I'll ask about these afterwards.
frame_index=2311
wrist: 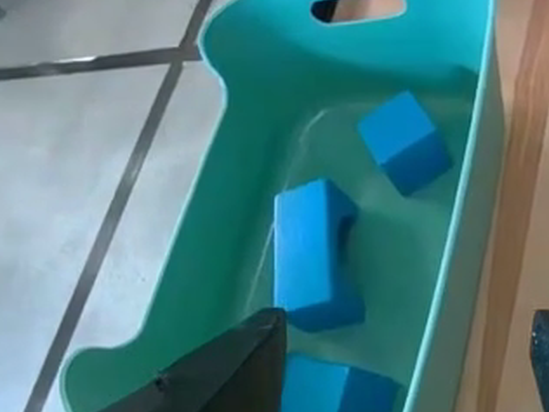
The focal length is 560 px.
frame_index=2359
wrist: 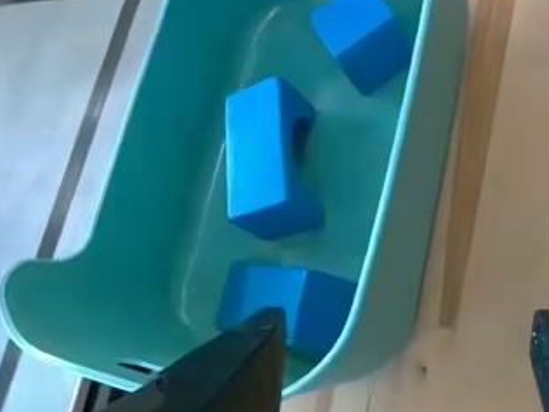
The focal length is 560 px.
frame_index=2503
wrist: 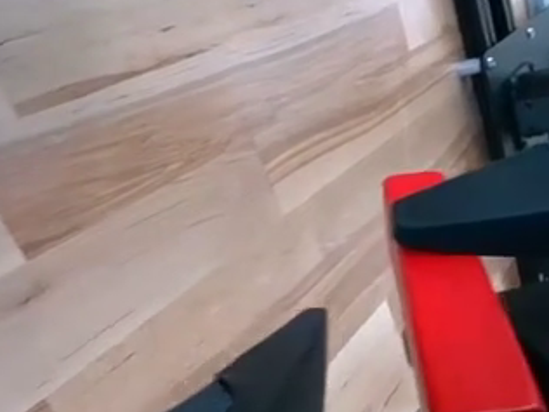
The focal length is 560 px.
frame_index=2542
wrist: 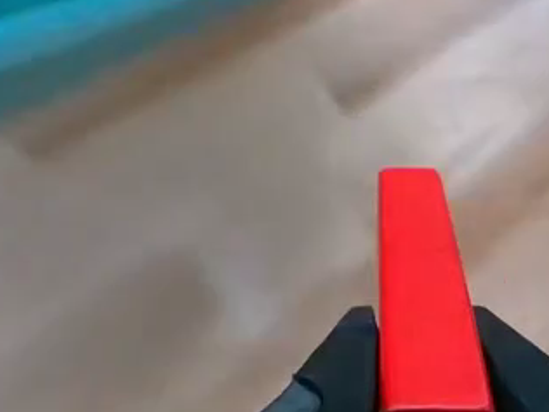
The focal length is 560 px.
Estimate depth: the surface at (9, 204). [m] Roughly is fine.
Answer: 0.2 metres
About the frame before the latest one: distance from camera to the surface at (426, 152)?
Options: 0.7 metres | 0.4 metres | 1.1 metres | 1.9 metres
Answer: 0.4 metres
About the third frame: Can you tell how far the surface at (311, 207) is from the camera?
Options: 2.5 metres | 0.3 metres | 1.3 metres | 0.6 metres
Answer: 0.3 metres
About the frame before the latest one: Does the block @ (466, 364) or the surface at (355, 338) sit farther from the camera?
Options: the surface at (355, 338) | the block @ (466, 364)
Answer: the surface at (355, 338)
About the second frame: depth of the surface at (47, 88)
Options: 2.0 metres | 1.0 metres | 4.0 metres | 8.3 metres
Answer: 2.0 metres
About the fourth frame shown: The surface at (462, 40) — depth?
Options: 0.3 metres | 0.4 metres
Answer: 0.3 metres
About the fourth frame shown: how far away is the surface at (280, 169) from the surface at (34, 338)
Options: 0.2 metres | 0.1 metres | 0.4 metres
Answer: 0.1 metres
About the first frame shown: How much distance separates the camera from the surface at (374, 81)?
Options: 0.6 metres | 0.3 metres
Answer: 0.3 metres
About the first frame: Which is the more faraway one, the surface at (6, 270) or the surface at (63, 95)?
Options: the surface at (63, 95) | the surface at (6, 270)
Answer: the surface at (63, 95)
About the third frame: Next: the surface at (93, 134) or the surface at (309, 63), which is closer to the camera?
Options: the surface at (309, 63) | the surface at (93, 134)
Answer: the surface at (93, 134)
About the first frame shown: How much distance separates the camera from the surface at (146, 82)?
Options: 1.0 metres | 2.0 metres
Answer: 2.0 metres
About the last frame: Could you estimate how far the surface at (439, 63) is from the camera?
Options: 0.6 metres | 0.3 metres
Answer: 0.3 metres
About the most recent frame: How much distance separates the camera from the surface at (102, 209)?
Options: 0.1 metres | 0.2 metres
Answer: 0.2 metres
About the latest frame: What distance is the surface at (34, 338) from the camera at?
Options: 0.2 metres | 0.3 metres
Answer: 0.2 metres
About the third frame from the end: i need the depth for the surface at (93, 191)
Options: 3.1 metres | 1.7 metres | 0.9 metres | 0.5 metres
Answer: 1.7 metres
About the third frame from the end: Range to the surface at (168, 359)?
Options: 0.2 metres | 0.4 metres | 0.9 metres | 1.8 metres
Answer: 0.2 metres
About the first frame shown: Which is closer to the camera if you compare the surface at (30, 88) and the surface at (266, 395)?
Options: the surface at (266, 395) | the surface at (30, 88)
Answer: the surface at (266, 395)
